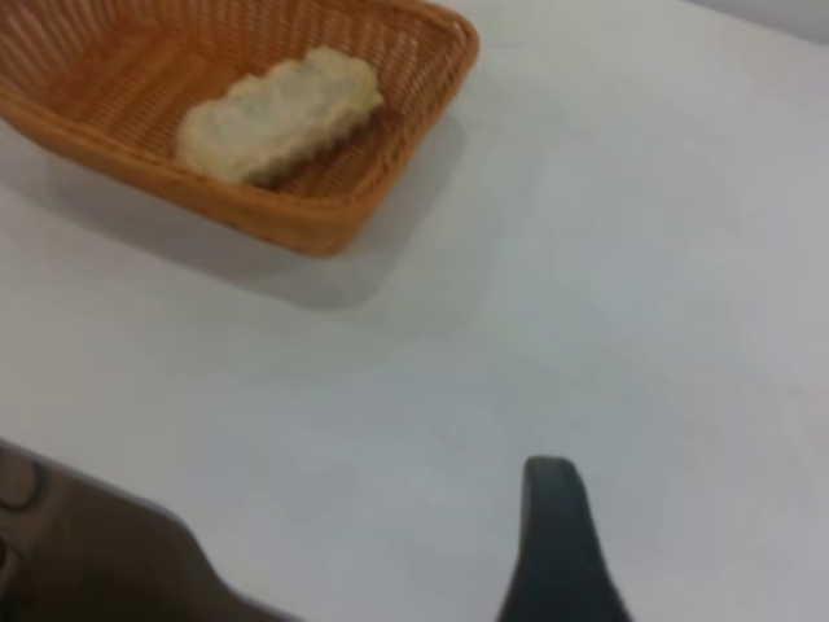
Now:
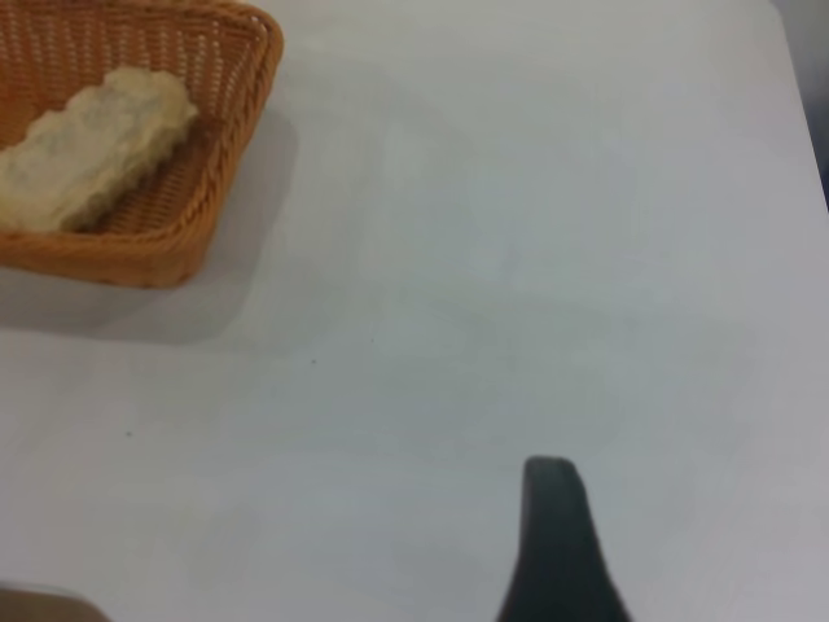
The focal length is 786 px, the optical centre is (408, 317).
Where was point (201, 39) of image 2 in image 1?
[401, 35]
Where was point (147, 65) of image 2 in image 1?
[346, 50]
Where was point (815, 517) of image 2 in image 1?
out of view
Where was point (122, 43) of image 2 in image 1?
[328, 26]
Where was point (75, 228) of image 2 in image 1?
[254, 183]
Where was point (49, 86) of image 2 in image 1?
[254, 53]
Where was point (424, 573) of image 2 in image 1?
[500, 583]
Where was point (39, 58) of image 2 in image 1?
[251, 26]
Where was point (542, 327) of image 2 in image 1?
[668, 375]
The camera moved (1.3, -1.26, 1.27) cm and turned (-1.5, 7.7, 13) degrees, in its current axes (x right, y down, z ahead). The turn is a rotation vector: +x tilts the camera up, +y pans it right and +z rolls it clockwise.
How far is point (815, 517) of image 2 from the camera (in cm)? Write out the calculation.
Match in image 1: out of view, so can't triangulate
Depth by eye ≈ 44.0 cm
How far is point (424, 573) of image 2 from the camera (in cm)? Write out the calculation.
Match in image 1: (500, 583)
Lens distortion: small
With the camera's turn undone = (500, 583) rotated by (1.5, -7.7, -13) degrees = (448, 542)
Parallax in y = 542 − 573 = -31 px
Pixels from centre = 542 − 317 = 225 px
Depth = (focal length × move down − pixels from centre × move ahead) ÷ parallax = (786 × (-1.26) − 225 × 1.27) ÷ (-31) = (-990.36 − 285.75) ÷ (-31) = -1276.11 ÷ (-31) = 41.2 cm
